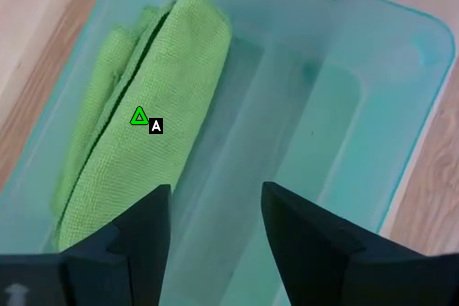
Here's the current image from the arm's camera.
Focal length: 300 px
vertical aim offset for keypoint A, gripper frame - up 1.5 centimetres
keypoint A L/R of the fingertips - left
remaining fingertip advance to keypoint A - 6.3 centimetres
